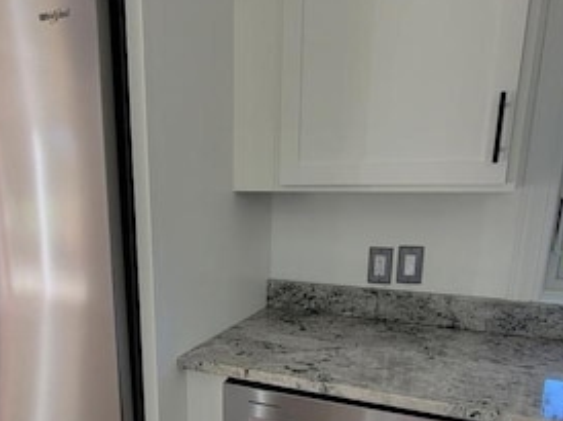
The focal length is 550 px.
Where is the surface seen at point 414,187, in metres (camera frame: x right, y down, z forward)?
(0.34, -0.04, 1.54)

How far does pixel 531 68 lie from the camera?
1.45m

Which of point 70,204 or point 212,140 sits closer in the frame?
point 70,204

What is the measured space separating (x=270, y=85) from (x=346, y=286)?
0.69m

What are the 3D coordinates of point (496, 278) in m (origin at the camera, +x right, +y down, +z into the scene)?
(0.64, 0.22, 1.74)

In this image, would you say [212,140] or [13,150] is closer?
[13,150]

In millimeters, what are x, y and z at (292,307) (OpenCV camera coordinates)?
(33, 351, 1935)

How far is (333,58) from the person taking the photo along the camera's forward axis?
5.20ft

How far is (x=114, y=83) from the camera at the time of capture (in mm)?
1231

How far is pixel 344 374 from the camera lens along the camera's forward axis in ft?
4.21

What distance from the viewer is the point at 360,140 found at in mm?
1574

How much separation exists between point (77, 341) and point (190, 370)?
309mm

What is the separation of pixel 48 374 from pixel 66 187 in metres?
0.48

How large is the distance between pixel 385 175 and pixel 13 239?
3.19 ft

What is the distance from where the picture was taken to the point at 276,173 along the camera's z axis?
5.43 feet

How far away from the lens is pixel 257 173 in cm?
166

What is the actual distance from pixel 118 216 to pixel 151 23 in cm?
42

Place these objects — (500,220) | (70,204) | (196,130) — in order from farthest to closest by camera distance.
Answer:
(500,220), (196,130), (70,204)

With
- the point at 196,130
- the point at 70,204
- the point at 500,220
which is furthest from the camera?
the point at 500,220

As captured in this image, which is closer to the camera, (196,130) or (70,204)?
(70,204)

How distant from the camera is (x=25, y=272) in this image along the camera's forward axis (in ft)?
4.24

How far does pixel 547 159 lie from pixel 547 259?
0.29 m

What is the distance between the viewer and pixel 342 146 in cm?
159
